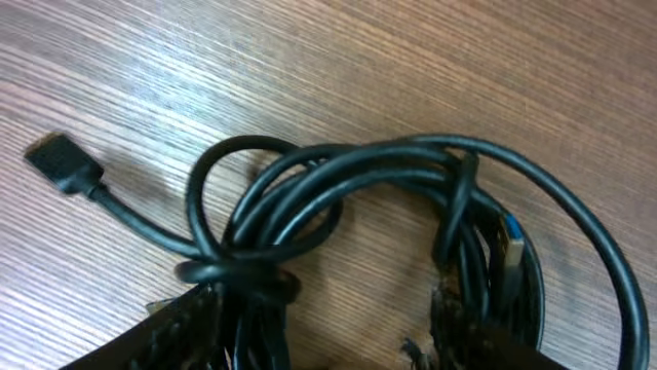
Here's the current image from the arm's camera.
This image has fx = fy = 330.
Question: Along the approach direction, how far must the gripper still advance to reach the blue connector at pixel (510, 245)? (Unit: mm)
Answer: 23 mm

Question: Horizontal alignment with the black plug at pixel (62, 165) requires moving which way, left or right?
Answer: Left

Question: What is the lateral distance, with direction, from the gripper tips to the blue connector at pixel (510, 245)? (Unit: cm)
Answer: Right: 6 cm

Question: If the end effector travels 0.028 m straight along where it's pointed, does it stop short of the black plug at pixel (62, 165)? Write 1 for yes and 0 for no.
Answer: 1

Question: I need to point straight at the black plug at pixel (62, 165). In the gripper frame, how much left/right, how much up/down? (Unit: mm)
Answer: Left: 106 mm, up: 22 mm

